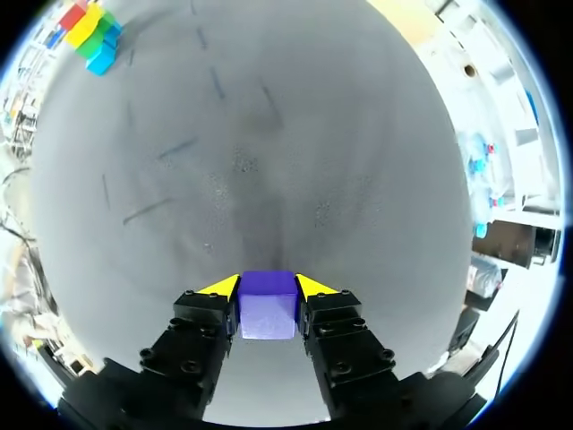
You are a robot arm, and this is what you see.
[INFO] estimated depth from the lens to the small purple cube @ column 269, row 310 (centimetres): 7.6
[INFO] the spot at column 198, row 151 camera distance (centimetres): 11.9
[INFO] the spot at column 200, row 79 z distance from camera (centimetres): 11.5
